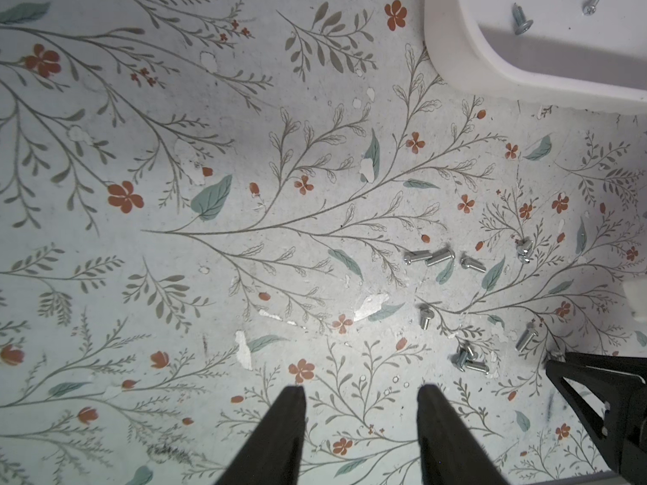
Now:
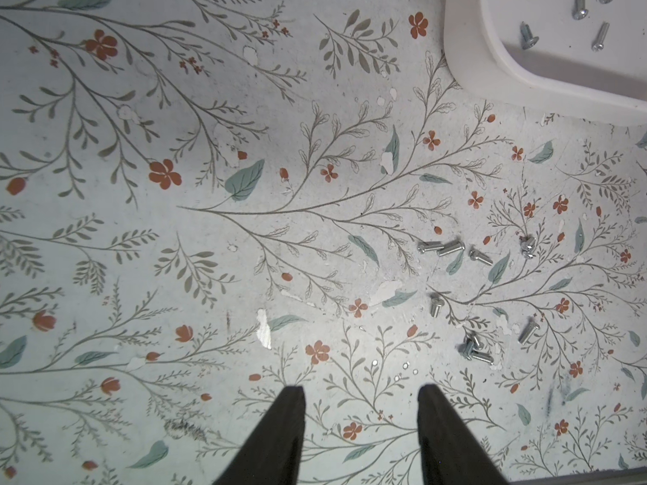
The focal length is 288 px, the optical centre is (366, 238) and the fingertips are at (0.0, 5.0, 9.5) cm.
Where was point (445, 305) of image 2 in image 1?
[436, 315]
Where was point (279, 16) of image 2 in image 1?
[238, 15]
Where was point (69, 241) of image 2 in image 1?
[30, 272]
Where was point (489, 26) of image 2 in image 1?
[469, 20]
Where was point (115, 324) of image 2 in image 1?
[86, 354]
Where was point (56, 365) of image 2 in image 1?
[29, 398]
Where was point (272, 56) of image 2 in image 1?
[233, 61]
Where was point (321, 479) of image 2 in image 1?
out of view
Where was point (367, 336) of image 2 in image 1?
[353, 351]
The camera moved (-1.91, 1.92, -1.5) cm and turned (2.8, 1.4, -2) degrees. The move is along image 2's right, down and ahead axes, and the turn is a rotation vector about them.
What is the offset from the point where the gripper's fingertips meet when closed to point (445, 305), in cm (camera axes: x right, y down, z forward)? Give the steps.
Match in image 1: (436, 315)
Lens distortion: small
With the camera's turn undone = (436, 315) rotated by (-2.8, -1.4, 2) degrees = (427, 332)
Disparity in y = 332 − 305 = 27 px
Pixels from centre = 332 − 238 = 94 px
Depth = (focal length × move down − pixels from centre × move ahead) / disparity = (288 × 1.92 − 94 × (-1.5)) / 27 = (552.96 − (-141)) / 27 = 693.96 / 27 = 25.7 cm
Right of the camera ≈ 7.1 cm
Down from the camera ≈ 5.6 cm
Offset = (right, down, depth) − fingertips = (7.1, 5.6, 25.7) − (0.0, 5.0, 9.5) = (7.1, 0.6, 16.2) cm
Would closing now pinch that exact spot? no
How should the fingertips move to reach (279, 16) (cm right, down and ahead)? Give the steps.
Match in image 1: (238, 15)
Lens distortion: small
With the camera's turn undone = (238, 15) rotated by (-2.8, -1.4, 2) degrees = (242, 30)
Disparity in x = 242 − 279 = -37 px
Pixels from centre = 242 − 366 = -124 px
Depth = (focal length × move right − pixels from centre × move ahead) / disparity = (288 × (-1.91) − (-124) × (-1.5)) / (-37) = (-550.08 − 186) / (-37) = -736.08 / (-37) = 19.9 cm
Right of the camera ≈ -6.0 cm
Down from the camera ≈ -14.5 cm
Offset = (right, down, depth) − fingertips = (-6.0, -14.5, 19.9) − (0.0, 5.0, 9.5) = (-6.0, -19.5, 10.4) cm
Would closing now pinch that exact spot? no
